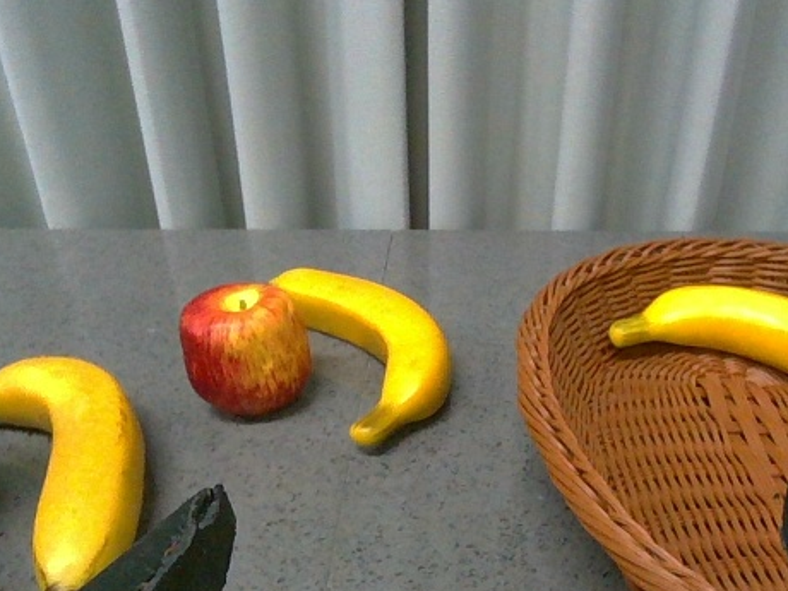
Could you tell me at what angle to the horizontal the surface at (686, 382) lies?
3°
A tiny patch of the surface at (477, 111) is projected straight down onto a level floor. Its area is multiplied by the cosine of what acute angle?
89°
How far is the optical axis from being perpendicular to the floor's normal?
26°
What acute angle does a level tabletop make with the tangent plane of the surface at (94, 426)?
5°
